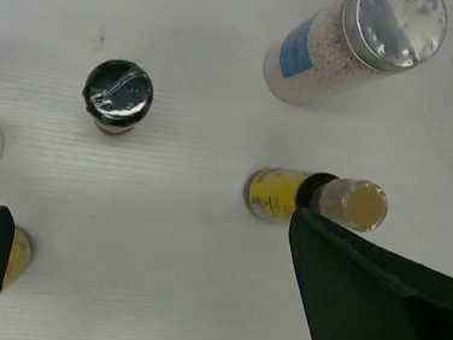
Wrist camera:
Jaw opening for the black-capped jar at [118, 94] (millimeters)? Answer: 40 millimeters
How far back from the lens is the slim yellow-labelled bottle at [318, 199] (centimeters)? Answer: 27.5 centimeters
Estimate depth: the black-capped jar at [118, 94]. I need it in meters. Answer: 0.280 meters
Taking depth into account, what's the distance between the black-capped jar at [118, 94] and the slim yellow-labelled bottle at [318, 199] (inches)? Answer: 5.2 inches
